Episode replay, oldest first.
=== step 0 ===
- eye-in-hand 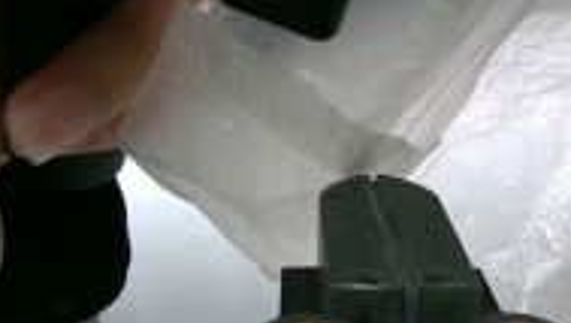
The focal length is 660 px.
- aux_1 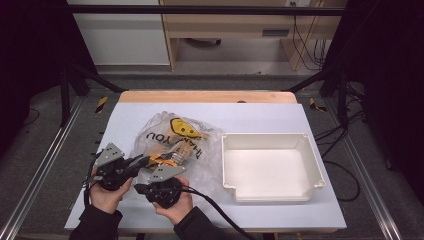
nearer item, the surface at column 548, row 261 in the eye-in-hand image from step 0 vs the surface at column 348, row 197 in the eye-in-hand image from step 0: surface at column 348, row 197 in the eye-in-hand image from step 0
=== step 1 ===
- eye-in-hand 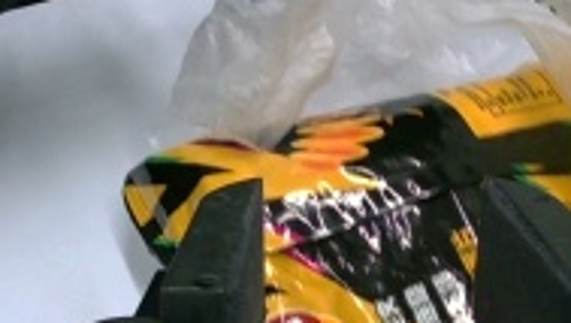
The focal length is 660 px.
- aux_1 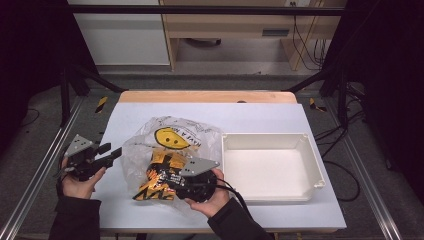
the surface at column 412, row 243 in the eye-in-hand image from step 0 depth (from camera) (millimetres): 87
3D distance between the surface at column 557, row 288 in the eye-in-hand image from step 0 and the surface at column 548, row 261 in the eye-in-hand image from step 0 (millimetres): 11
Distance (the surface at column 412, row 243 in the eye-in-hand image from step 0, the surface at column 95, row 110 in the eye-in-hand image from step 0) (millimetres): 63
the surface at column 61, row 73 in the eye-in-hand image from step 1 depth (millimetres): 342
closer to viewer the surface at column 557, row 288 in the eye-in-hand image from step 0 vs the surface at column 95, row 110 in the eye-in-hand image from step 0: surface at column 95, row 110 in the eye-in-hand image from step 0
